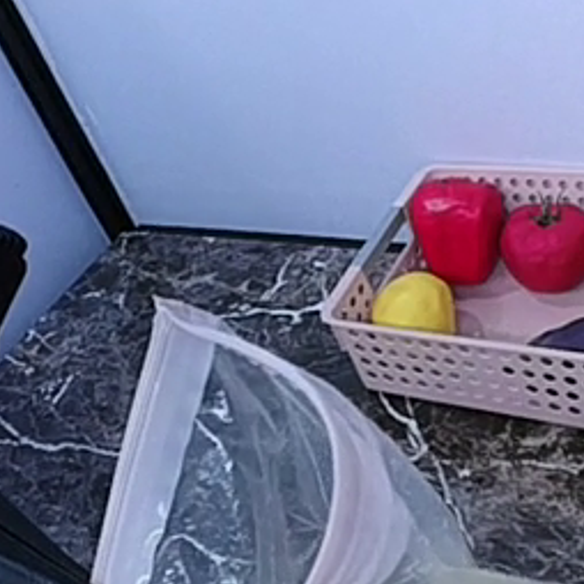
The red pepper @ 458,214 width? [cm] Approx. 7.1 centimetres.
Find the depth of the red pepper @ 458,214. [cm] Approx. 61.7 centimetres.
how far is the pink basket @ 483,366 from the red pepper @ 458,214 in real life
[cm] Approx. 15.2 centimetres.
